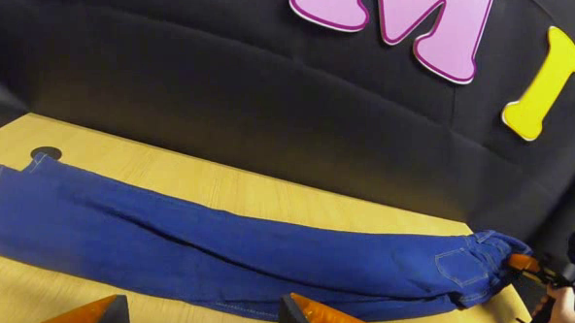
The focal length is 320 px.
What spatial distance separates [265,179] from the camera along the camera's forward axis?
2.027ft

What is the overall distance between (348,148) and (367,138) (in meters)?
0.043

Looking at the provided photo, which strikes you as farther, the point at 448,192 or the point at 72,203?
the point at 448,192

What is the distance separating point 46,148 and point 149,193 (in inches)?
8.89

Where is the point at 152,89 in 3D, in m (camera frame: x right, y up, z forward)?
(-0.214, 0.134, 0.461)

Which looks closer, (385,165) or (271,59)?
(271,59)

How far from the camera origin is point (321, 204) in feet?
2.007

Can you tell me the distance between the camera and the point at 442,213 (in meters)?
0.738

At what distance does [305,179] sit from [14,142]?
56.8 cm

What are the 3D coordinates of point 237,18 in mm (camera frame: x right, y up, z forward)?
(-59, 223, 389)

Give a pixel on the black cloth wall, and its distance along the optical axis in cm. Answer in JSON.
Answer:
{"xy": [219, 68], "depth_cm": 44.3}

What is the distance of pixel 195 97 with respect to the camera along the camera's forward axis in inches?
18.86

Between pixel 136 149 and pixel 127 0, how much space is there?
0.314 m

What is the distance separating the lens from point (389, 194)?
67.4 cm

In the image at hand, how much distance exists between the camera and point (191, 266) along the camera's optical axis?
0.344 metres

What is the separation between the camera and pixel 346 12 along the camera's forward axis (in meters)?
0.395

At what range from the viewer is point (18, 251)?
9.46 inches
